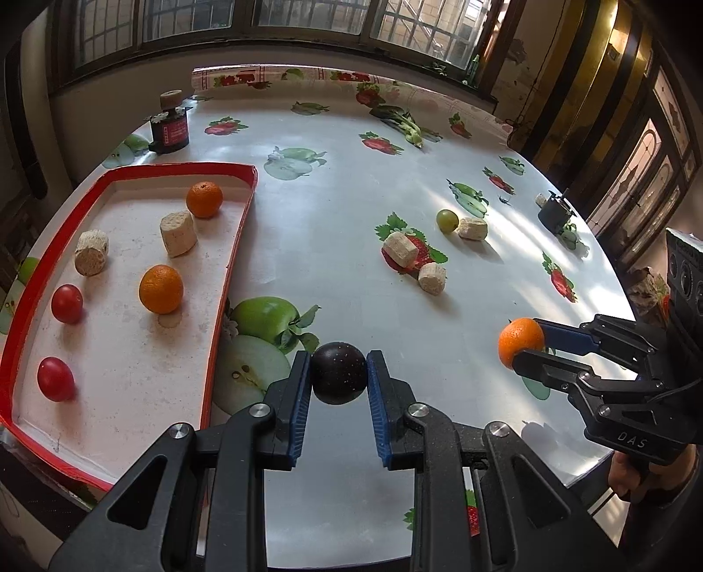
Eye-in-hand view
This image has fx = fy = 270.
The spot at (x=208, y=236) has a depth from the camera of 22 centimetres.
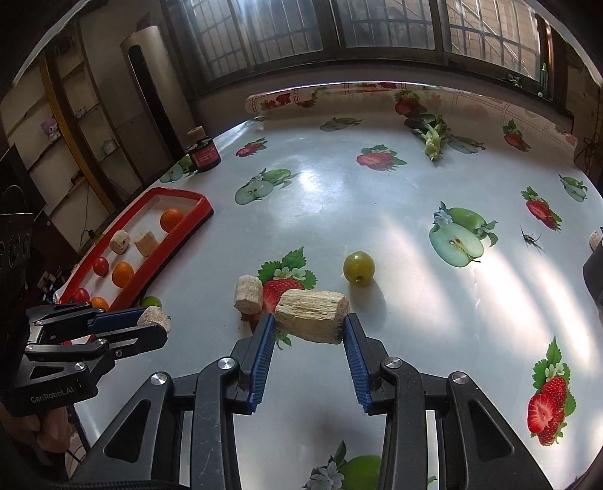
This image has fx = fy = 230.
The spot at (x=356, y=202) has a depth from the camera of 26 centimetres.
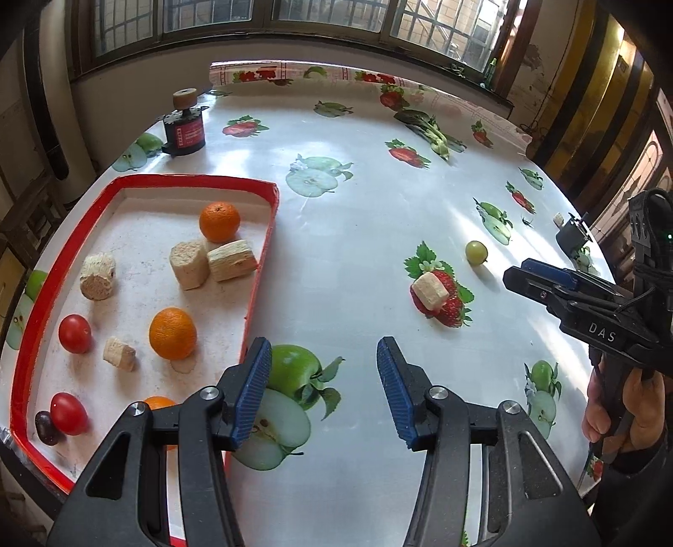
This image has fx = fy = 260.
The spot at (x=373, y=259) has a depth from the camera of 24 centimetres.
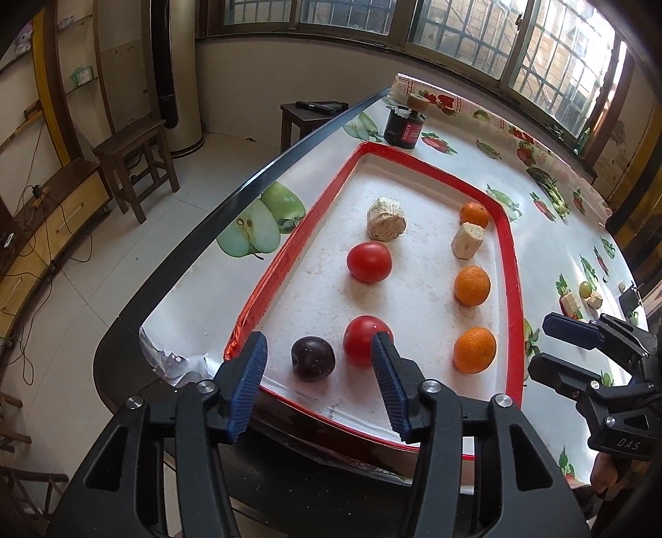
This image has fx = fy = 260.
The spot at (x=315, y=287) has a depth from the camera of 19 centimetres.
